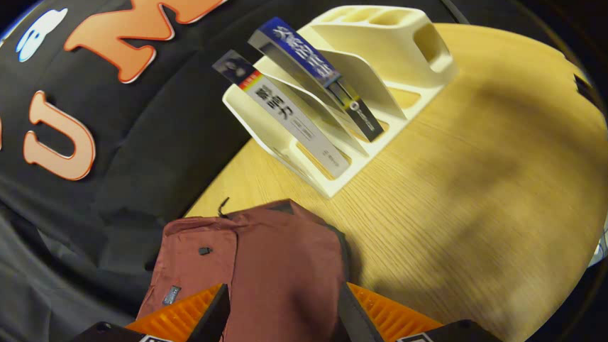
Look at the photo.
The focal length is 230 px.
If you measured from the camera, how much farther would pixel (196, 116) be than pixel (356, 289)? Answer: Depth difference is 43.0 centimetres.
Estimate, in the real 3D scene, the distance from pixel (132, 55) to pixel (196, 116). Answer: About 27.4 centimetres.
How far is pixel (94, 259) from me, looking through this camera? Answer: I'd say 53.5 centimetres.
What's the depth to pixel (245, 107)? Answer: About 41.0 centimetres.
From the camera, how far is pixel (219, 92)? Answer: About 54.8 centimetres.
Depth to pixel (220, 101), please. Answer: About 56.4 centimetres from the camera.
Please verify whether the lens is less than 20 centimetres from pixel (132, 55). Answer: No.
